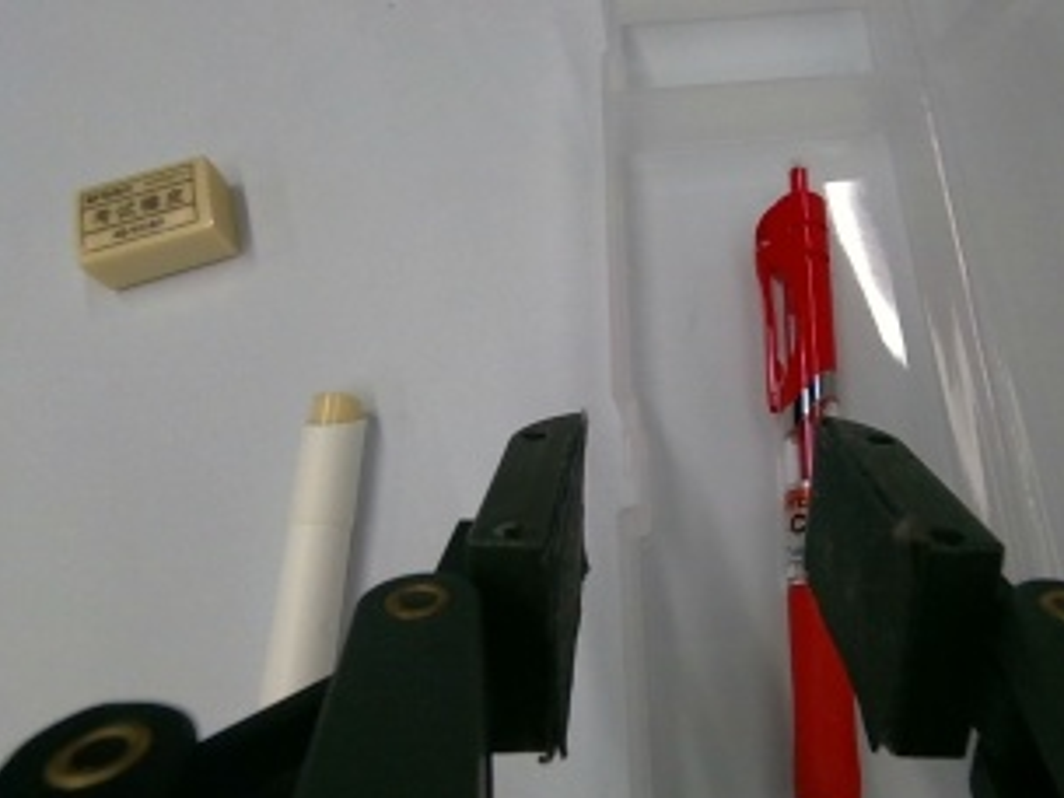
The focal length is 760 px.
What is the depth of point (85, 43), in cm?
21.5
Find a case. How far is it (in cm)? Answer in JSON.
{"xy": [936, 264], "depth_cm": 17.2}
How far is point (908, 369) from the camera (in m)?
0.164
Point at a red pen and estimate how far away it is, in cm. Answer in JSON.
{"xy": [799, 285], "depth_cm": 16.2}
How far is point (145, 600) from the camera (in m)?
0.159
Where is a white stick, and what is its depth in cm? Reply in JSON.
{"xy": [316, 526], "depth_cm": 15.2}
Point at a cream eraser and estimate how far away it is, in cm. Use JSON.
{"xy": [155, 218], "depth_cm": 17.7}
